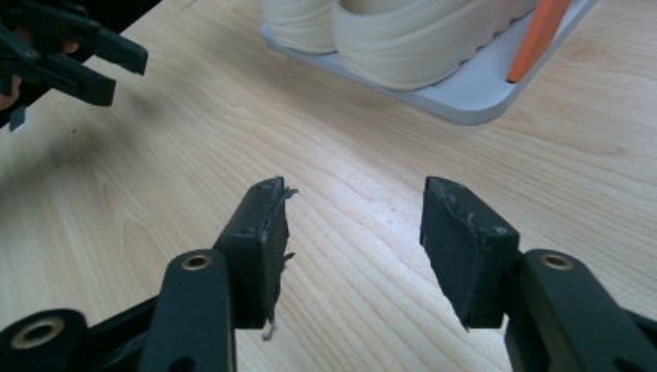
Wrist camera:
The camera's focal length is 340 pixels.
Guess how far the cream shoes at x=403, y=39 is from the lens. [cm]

18.8 cm.

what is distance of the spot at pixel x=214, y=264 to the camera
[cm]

6.8 cm.

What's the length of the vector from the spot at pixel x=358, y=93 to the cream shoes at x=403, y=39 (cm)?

6.6 cm.

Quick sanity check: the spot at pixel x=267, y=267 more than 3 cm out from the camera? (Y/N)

Y.

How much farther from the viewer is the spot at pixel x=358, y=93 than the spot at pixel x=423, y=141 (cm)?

4.0 cm.

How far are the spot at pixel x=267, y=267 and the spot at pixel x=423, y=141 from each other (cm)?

16.0 cm.

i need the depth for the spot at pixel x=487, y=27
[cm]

20.4 cm.

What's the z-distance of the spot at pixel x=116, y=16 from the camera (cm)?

48.8 cm.

